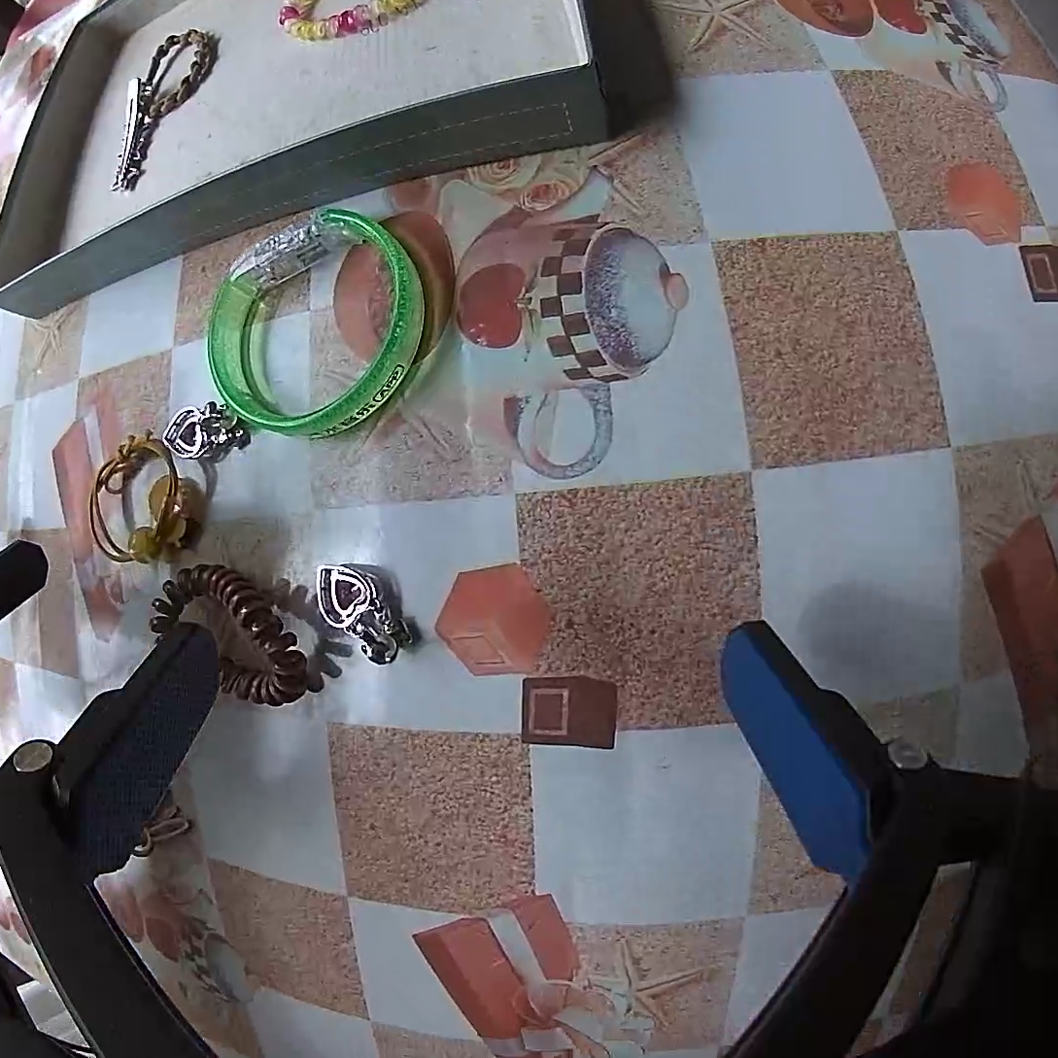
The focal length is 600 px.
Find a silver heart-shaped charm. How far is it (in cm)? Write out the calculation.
Location: (356, 604)
Endpoints: (321, 567), (402, 647)
Apparent span = sqrt((402 - 321)^2 + (647 - 567)^2) = 114 px
Physical span: about 3.3 cm
Depth = focal length * physical span / apparent span = 600 * 3.3 / 114 = 17.4 cm
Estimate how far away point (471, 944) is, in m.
0.144
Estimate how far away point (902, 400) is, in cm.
13.0
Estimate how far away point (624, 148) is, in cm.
16.3
